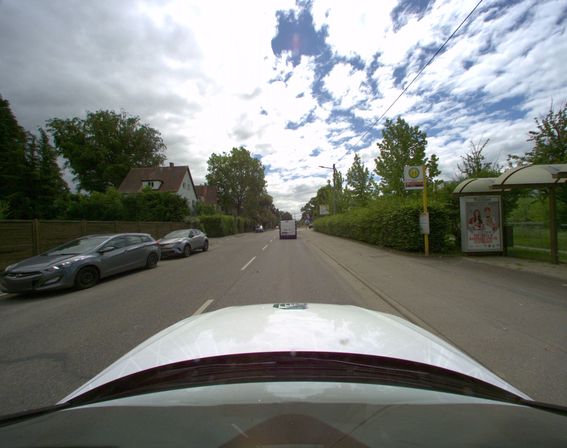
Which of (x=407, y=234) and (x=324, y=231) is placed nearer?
(x=407, y=234)

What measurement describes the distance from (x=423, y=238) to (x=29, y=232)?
611 inches

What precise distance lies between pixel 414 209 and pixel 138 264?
1095 centimetres

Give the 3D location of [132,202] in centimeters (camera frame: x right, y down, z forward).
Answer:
(-1463, -189, 2002)

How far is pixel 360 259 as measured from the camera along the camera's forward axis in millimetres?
8306

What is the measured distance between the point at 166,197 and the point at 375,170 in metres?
18.5

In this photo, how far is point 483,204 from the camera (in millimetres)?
7694

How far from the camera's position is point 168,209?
65.6 feet

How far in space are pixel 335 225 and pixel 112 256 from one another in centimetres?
1895

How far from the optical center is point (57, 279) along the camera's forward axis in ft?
17.7

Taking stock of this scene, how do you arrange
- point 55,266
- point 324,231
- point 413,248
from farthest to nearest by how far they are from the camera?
1. point 324,231
2. point 413,248
3. point 55,266

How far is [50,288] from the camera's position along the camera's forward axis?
527 centimetres

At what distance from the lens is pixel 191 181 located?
37220 mm

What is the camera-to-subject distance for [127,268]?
7.32 metres

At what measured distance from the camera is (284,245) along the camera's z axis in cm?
1473

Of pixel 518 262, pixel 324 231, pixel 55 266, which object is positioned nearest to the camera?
pixel 55 266

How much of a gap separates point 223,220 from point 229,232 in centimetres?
502

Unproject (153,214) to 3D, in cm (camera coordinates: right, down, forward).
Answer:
(-1238, -76, 1957)

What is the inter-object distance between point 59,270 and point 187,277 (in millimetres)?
2924

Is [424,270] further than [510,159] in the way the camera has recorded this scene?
No

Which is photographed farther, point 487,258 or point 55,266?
point 487,258

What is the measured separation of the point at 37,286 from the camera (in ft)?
16.9

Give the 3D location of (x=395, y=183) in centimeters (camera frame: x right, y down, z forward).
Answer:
(659, -237, 1295)
